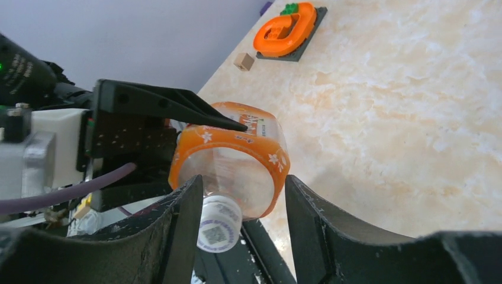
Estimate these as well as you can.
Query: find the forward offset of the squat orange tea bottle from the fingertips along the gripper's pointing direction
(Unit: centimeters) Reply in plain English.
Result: Ignoring sideways offset, the squat orange tea bottle is ahead of the fingertips along the tool axis by 3.5 centimeters.
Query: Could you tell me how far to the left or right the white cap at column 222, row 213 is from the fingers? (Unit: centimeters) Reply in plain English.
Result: The side offset from the fingertips to the white cap at column 222, row 213 works out to 1.3 centimeters left.
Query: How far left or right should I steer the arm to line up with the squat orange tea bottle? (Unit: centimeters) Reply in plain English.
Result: The arm's lateral step to align the jaws with the squat orange tea bottle is 0.5 centimeters left.
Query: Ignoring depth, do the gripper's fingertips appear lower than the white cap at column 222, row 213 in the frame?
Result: No.
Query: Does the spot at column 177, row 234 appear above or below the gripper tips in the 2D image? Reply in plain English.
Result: The spot at column 177, row 234 appears below the gripper tips in the 2D image.
